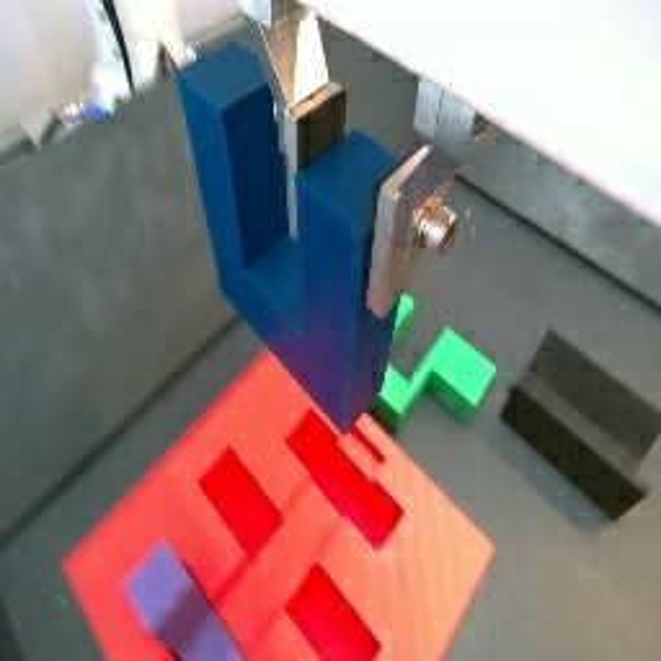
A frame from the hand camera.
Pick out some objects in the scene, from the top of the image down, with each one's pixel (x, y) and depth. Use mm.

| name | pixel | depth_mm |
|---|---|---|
| black L-shaped block | [579, 416] | 410 |
| red board with slots | [305, 538] | 316 |
| purple block | [161, 589] | 238 |

